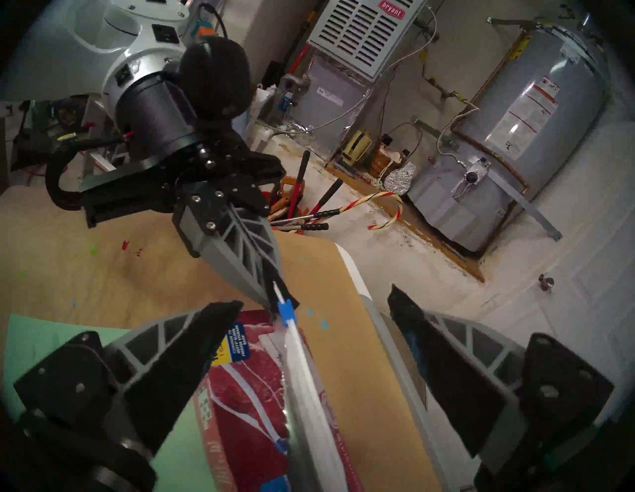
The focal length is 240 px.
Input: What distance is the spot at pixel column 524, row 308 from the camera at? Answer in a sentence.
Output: The spot at pixel column 524, row 308 lies at roughly 1002 mm from the camera.
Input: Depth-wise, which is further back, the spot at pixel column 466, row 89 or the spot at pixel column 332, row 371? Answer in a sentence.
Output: Between the spot at pixel column 466, row 89 and the spot at pixel column 332, row 371, the more distant from the lens is the spot at pixel column 466, row 89.
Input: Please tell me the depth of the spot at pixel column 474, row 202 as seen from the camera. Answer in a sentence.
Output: The distance from the camera to the spot at pixel column 474, row 202 is 1199 mm.
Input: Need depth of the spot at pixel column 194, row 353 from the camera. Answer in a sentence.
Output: Relative to the camera, the spot at pixel column 194, row 353 sits at a depth of 78 mm.
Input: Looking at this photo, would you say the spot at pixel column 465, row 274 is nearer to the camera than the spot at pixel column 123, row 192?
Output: no
